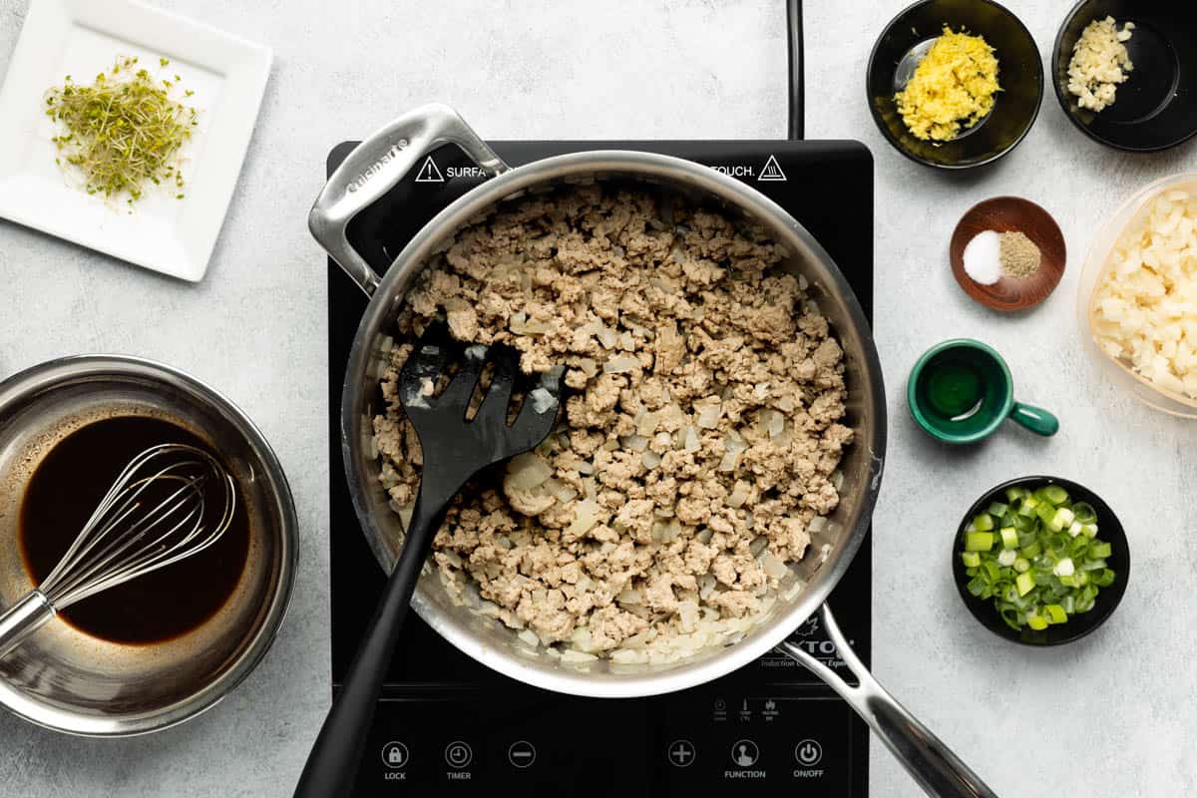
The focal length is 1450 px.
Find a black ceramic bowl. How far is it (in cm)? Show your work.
Pixel: (1075, 621)
Opposite edges: (960, 595), (1127, 546)
Apparent size = √((1127 − 960)² + (595 − 546)²) = 174 px
Actual size ≈ 9.6 cm
Depth = focal length × actual size / apparent size = 1450 × 9.6 / 174 = 80.0 cm
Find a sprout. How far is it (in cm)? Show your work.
Pixel: (121, 131)
Opposite edges: (46, 101), (178, 154)
Apparent size = √((178 − 46)² + (154 − 101)²) = 142 px
Actual size ≈ 7.9 cm
Depth = focal length × actual size / apparent size = 1450 × 7.9 / 142 = 80.7 cm
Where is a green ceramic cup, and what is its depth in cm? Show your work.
Pixel: (969, 394)
Opposite edges: (910, 373), (1058, 426)
Apparent size = √((1058 − 910)² + (426 − 373)²) = 157 px
Actual size ≈ 8.8 cm
Depth = focal length × actual size / apparent size = 1450 × 8.8 / 157 = 81.3 cm
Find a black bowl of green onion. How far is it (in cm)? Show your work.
Pixel: (1040, 560)
Opposite edges: (952, 550), (1129, 574)
Apparent size = √((1129 − 952)² + (574 − 550)²) = 179 px
Actual size ≈ 9.9 cm
Depth = focal length × actual size / apparent size = 1450 × 9.9 / 179 = 80.2 cm
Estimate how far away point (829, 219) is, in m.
0.773
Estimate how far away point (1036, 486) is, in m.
0.806
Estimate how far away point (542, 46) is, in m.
0.818
